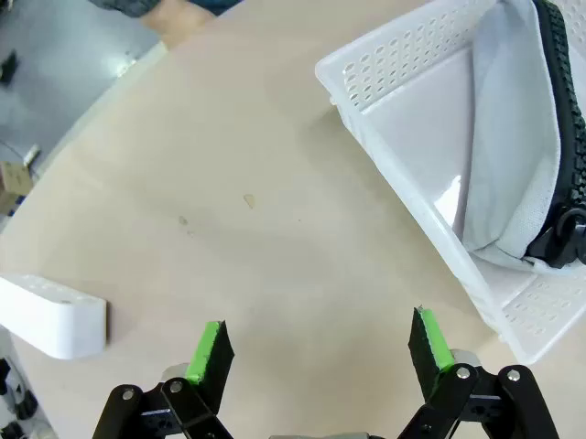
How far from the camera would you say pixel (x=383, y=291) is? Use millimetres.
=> 234
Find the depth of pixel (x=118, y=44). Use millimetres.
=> 1248
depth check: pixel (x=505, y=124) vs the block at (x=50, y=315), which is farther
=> block at (x=50, y=315)
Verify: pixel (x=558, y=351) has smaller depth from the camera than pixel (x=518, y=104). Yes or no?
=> No
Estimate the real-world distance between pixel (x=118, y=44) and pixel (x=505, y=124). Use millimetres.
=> 1636
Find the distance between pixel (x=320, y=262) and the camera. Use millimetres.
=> 245
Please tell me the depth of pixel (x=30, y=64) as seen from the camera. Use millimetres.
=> 1340
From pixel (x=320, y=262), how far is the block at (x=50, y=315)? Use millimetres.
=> 222
